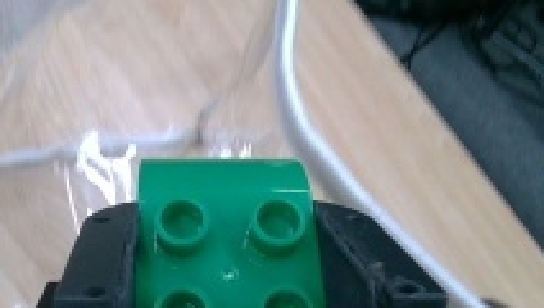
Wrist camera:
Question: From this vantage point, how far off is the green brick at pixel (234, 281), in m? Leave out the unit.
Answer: 0.091

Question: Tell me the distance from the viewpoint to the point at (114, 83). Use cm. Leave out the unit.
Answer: 37.2

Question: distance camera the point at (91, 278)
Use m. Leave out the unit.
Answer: 0.071

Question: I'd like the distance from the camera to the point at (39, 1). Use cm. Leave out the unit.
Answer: 18.6

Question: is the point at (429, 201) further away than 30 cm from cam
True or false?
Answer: true

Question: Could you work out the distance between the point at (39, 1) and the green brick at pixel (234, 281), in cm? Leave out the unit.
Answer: 14.1

